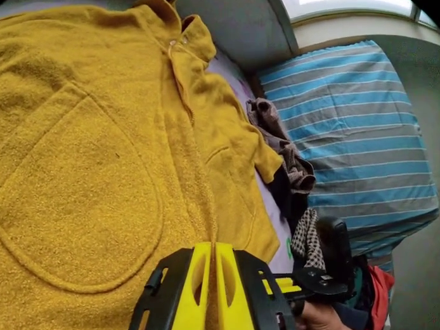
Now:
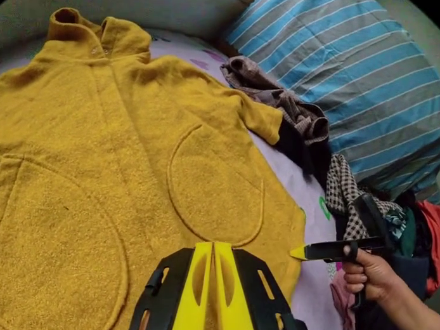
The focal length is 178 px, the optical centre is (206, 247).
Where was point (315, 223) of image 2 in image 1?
[279, 257]
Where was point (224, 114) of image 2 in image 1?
[246, 146]
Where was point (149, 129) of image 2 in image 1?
[194, 130]
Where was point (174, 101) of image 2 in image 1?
[212, 120]
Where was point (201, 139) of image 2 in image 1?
[225, 159]
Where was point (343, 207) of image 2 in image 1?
[303, 252]
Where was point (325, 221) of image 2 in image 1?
[287, 258]
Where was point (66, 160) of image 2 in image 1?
[126, 118]
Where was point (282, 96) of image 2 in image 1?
[287, 147]
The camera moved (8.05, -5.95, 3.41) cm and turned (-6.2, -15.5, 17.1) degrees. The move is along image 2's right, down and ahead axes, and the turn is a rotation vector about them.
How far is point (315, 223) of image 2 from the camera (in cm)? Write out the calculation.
Match in image 1: (279, 257)
Lens distortion: too large to triangulate
Depth ≈ 52.3 cm
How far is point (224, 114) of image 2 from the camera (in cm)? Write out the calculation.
Match in image 1: (246, 146)
Lens distortion: too large to triangulate
Depth ≈ 35.6 cm
